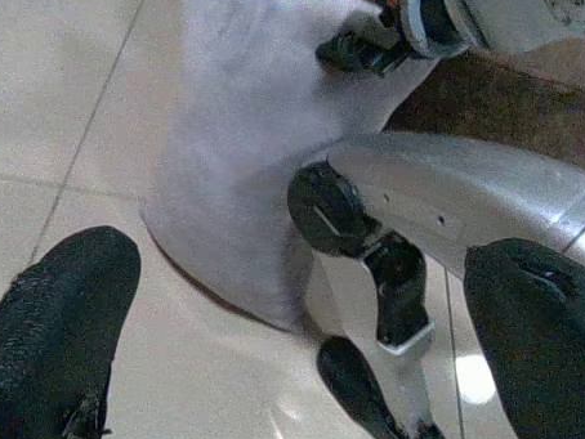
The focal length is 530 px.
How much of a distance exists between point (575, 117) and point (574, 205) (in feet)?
0.893

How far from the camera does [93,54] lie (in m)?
0.872

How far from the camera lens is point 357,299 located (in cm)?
50.0

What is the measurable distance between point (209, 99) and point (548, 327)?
1.487 ft

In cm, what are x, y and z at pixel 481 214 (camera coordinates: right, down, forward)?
(11.2, -0.3, 32.1)

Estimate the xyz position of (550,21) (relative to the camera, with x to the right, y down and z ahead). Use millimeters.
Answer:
(134, -104, 283)

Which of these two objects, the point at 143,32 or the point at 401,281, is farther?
the point at 143,32

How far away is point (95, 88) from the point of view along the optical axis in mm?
840

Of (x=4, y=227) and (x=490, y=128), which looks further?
(x=4, y=227)

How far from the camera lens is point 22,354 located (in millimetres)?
60

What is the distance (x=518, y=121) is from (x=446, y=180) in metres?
0.251

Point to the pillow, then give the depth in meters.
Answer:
[239, 102], 0.485 meters

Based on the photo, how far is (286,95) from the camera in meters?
0.466

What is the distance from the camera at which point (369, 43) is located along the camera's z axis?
1.319 feet

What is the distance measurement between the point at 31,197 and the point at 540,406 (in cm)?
75.9

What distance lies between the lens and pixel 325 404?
25.68 inches

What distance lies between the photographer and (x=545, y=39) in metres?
0.294

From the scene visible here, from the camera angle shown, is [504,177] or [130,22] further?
[130,22]
